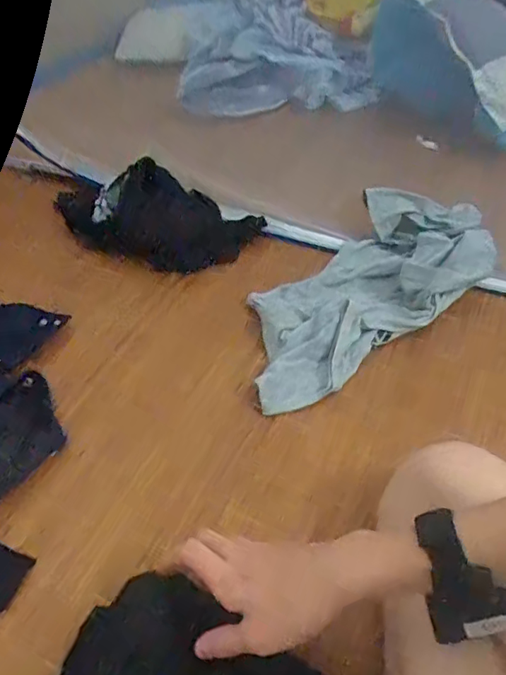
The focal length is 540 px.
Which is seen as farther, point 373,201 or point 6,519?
point 373,201

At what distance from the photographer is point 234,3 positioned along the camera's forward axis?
3.913 ft

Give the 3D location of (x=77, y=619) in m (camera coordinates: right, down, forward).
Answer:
(-0.153, 0.246, 0.471)

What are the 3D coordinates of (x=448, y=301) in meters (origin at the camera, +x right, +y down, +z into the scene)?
(0.250, -0.046, 0.689)

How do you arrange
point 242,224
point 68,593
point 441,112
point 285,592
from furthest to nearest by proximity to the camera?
point 441,112 > point 242,224 > point 68,593 > point 285,592

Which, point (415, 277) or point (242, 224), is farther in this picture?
point (242, 224)

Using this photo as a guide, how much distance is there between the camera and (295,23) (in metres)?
1.23

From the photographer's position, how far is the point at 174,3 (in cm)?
127.2

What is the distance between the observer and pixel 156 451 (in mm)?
584

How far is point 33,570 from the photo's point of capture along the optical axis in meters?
0.51

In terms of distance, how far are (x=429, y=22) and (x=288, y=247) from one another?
1.662ft

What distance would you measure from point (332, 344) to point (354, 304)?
0.207ft

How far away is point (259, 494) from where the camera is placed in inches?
22.09

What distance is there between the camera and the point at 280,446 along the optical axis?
23.42 inches

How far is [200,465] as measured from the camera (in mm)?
576

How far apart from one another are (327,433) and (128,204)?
0.46m

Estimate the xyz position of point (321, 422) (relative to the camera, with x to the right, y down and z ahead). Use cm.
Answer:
(7.8, 9.7, 61.3)

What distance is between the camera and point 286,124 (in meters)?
1.23

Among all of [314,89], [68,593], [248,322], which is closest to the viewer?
[68,593]

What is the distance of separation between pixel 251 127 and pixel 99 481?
0.94m

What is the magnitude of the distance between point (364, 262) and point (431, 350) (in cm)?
16.0

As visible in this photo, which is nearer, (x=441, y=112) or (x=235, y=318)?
(x=235, y=318)

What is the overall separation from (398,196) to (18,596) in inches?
25.55
